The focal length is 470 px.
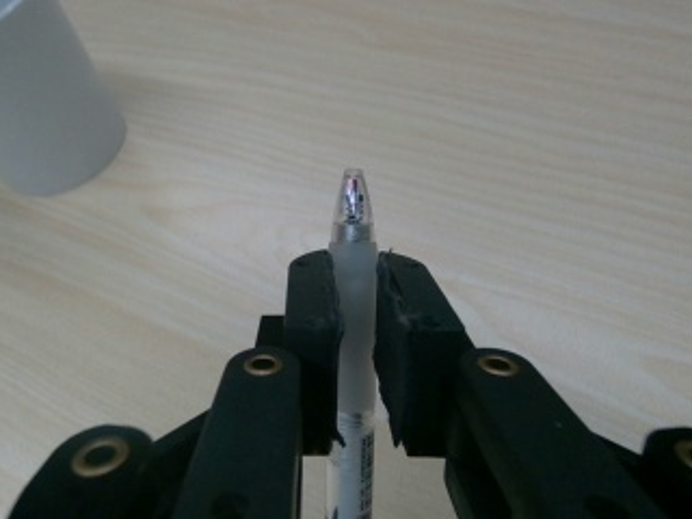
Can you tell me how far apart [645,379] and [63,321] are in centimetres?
25.9

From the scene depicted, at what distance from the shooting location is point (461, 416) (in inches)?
2.83

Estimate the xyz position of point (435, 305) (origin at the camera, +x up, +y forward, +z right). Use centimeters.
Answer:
(-0.8, 8.1, 1.5)

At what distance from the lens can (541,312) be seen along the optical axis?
213mm

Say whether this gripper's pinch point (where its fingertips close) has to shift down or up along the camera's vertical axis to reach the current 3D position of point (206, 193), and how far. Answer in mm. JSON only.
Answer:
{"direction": "up", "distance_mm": 43}

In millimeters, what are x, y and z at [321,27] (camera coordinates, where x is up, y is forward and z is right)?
(163, 328, -18)

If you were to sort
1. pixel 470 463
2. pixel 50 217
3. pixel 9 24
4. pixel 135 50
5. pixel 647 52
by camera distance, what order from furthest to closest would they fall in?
pixel 135 50 → pixel 647 52 → pixel 50 217 → pixel 9 24 → pixel 470 463

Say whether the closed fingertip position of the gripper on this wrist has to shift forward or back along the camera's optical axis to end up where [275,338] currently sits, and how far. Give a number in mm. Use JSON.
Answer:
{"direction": "back", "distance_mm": 28}

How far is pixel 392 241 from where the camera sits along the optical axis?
23.5 centimetres

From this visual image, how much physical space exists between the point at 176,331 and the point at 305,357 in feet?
0.519

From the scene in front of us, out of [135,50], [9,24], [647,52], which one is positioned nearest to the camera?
[9,24]

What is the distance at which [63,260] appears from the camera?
0.237 metres

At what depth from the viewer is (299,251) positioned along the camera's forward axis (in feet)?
0.767

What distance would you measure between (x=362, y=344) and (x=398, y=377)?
0.059 ft

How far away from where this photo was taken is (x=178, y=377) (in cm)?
20.3

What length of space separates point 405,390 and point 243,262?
0.550 ft

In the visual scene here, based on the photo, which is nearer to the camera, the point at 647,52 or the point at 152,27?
the point at 647,52

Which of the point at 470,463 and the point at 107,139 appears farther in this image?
the point at 107,139

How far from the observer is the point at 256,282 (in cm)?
22.5

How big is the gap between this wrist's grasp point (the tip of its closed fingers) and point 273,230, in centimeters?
13.5

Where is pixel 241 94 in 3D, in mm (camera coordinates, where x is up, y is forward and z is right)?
(106, 296, -67)

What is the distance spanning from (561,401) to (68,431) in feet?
0.665

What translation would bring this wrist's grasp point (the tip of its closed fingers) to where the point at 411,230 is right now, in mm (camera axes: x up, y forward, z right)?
(21, 125, 32)

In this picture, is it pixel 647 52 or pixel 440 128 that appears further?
pixel 647 52

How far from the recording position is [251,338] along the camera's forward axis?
21.1 centimetres

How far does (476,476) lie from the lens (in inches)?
2.70

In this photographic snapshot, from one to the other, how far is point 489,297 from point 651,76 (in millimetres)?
182
